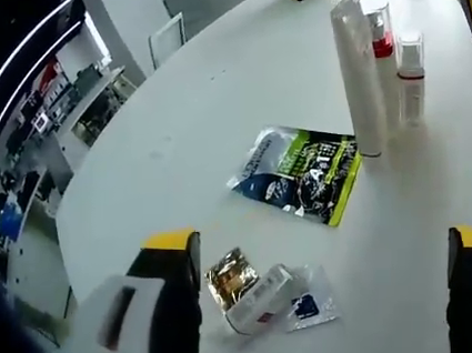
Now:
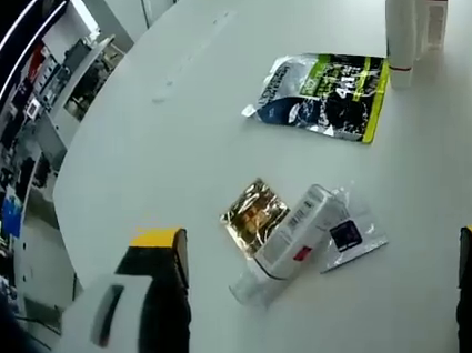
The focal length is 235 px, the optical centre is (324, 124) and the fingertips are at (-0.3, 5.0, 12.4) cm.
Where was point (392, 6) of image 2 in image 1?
[353, 97]
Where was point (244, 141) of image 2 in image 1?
[227, 211]
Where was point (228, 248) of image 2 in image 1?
[208, 301]
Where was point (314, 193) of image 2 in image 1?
[276, 273]
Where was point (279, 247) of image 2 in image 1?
[245, 311]
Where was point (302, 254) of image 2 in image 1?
[265, 318]
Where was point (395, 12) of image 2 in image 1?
[358, 104]
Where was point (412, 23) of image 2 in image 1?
[379, 112]
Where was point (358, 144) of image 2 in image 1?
[325, 227]
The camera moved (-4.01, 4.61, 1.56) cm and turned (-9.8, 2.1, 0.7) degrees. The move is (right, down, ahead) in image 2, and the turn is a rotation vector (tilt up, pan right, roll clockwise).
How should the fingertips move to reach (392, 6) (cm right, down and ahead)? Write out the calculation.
Same point in image 1: (353, 97)
Lens distortion: too large to triangulate
Depth by eye ~ 16.7 cm
Right of the camera ~ 5.5 cm
Down from the camera ~ -9.6 cm
From the fingertips = (right, down, depth) - fingertips = (5.5, -9.6, 16.7) - (-0.3, 5.0, 12.4) = (5.8, -14.6, 4.3) cm
Between the fingers? no
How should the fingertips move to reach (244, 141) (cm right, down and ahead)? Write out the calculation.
Same point in image 1: (227, 211)
Lens distortion: too large to triangulate
Depth by eye ~ 26.2 cm
Right of the camera ~ -9.3 cm
Down from the camera ~ 1.9 cm
From the fingertips = (right, down, depth) - fingertips = (-9.3, 1.9, 26.2) - (-0.3, 5.0, 12.4) = (-9.0, -3.1, 13.8) cm
Between the fingers? no
